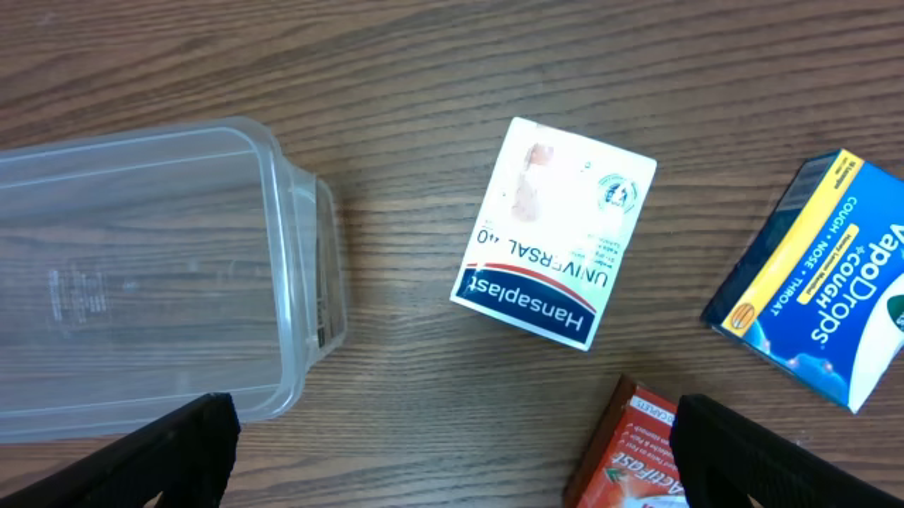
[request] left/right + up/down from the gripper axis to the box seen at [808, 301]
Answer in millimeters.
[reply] 186mm to the right, 50mm down.
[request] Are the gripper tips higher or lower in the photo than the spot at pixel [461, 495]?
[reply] Higher.
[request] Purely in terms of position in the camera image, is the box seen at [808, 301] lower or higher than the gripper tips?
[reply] Higher.
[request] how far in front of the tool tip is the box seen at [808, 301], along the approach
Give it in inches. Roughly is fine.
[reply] Approx. 5in.
